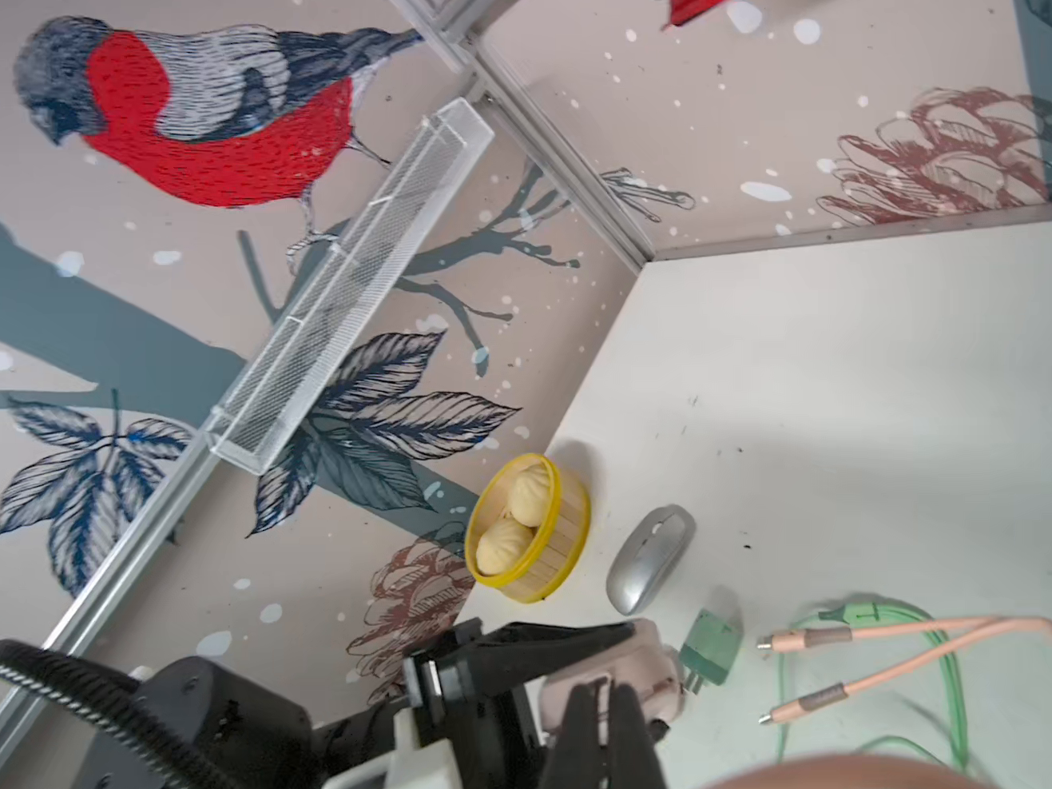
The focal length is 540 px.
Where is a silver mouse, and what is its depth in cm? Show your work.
Pixel: (650, 558)
Endpoints: (614, 608), (682, 507)
Apparent size = √((682 − 614)² + (608 − 507)²) = 122 px
Actual size ≈ 11.9 cm
Depth = focal length × actual size / apparent size = 540 × 11.9 / 122 = 52.7 cm
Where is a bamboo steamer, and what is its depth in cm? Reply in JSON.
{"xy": [561, 545], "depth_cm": 63.0}
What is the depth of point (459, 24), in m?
0.66
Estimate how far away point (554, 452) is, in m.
0.79
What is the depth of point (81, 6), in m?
0.51
